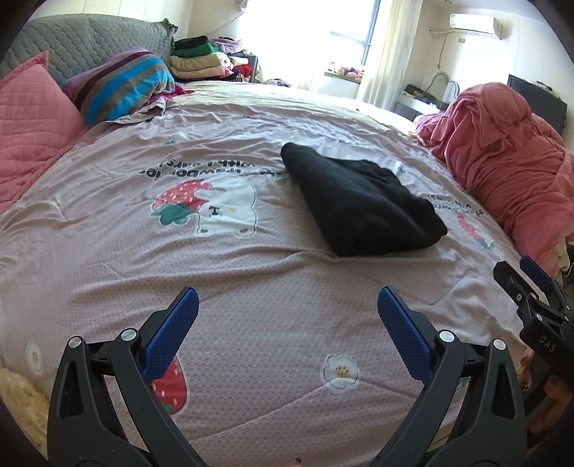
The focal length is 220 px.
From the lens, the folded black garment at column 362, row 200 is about 23.9 centimeters away.
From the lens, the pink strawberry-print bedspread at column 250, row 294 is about 19.4 centimeters away.
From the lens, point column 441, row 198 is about 45.8 centimeters away.
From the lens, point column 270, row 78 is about 228.3 centimeters away.
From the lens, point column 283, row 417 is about 11.7 centimeters away.
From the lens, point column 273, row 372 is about 14.4 centimeters away.
